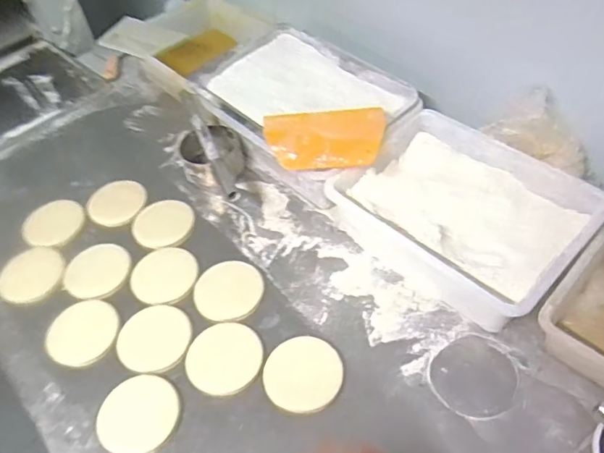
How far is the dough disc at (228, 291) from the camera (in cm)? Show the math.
Endpoints: (192, 291), (264, 291)
Actual size ~ 10.7 cm
Size in the image = 264 - 192 = 72 px
Focal length ~ 500 px
Distance from the camera = focal length * actual size / size in the image = 500 * 10.7 / 72 = 74.3 cm
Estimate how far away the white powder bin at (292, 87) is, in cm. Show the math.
Endpoints: (196, 78), (332, 205)
Actual size ~ 33.4 cm
Size in the image = sqrt((332 - 196)**2 + (205 - 78)**2) = 186 px
Distance from the camera = focal length * actual size / size in the image = 500 * 33.4 / 186 = 89.8 cm
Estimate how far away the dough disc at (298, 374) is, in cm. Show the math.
Endpoints: (262, 374), (344, 374)
Actual size ~ 10.6 cm
Size in the image = 344 - 262 = 82 px
Distance from the camera = focal length * actual size / size in the image = 500 * 10.6 / 82 = 64.6 cm
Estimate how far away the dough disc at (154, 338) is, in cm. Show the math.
Endpoints: (116, 339), (191, 338)
Actual size ~ 10.5 cm
Size in the image = sqrt((191 - 116)**2 + (339 - 338)**2) = 75 px
Distance from the camera = focal length * actual size / size in the image = 500 * 10.5 / 75 = 70.0 cm
